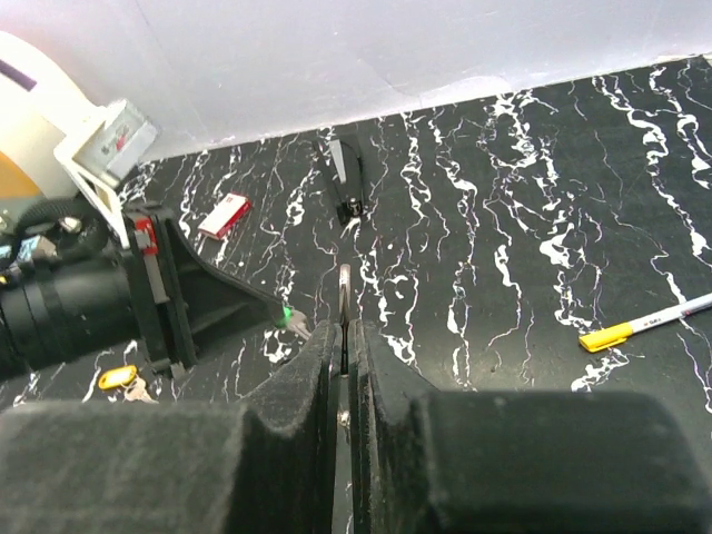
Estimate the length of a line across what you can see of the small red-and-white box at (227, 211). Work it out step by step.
Real size ≈ 7.4 cm
Endpoints: (206, 234), (243, 196)
Apparent size = √((243 - 206)² + (234 - 196)²) = 53 px
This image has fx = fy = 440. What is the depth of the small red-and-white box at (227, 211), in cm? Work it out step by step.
Depth = focal length × real size / apparent size = 440 × 7.4 / 53 = 61.4 cm
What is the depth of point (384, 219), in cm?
52.9
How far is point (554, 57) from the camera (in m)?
0.59
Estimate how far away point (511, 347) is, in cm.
39.5
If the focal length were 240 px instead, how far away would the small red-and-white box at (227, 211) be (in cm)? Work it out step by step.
Depth = focal length × real size / apparent size = 240 × 7.4 / 53 = 33.5 cm
